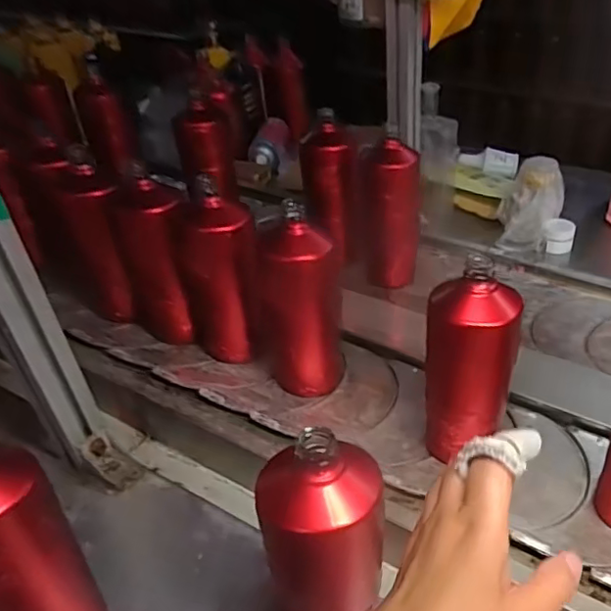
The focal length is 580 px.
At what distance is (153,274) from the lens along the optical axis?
784 millimetres

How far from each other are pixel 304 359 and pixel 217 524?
20.4cm

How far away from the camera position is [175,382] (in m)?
0.72

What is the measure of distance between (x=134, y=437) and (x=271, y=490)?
1.350 ft

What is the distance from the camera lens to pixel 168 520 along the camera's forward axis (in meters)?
0.58

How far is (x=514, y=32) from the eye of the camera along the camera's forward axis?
178.5 centimetres

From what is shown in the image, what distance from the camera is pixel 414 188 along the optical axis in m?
0.82

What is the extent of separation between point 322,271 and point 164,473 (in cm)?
29.7

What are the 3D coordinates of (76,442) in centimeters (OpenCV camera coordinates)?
(-23.4, 14.7, 63.3)

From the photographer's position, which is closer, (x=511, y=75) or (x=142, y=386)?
(x=142, y=386)

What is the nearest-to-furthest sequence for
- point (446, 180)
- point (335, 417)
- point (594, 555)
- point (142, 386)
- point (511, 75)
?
point (594, 555)
point (335, 417)
point (142, 386)
point (446, 180)
point (511, 75)

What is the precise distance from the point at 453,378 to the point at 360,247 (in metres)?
0.42

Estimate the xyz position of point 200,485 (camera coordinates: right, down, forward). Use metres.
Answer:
(-0.118, 0.206, 0.656)

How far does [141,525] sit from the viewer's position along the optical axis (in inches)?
22.78

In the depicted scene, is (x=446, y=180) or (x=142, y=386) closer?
(x=142, y=386)

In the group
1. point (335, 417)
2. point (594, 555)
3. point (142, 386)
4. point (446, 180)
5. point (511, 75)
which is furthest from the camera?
point (511, 75)

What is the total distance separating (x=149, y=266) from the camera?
782mm

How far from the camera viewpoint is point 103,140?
1174mm

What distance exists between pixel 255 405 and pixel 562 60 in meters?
1.61

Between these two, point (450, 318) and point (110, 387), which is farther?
point (110, 387)

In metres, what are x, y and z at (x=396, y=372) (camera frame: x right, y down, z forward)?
(0.111, 0.084, 0.700)

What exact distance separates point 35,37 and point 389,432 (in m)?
1.83

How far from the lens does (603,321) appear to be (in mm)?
747
